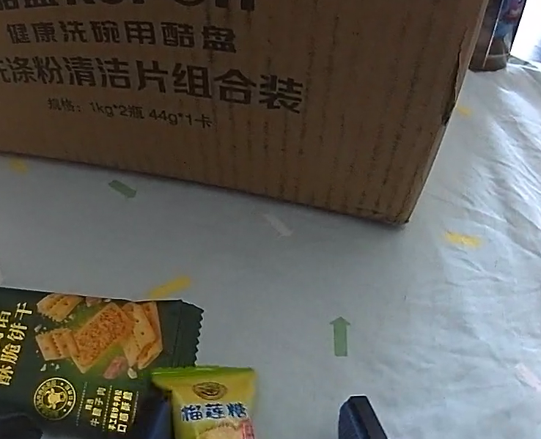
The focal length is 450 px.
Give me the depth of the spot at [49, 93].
about 16 cm
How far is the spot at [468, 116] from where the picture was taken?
about 23 cm
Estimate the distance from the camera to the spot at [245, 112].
about 15 cm
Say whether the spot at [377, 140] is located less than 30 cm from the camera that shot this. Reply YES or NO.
YES
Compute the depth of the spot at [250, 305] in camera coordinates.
about 15 cm
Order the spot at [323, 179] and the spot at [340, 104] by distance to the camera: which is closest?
the spot at [340, 104]
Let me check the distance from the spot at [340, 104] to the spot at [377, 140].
about 2 cm
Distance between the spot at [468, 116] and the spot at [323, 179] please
about 12 cm
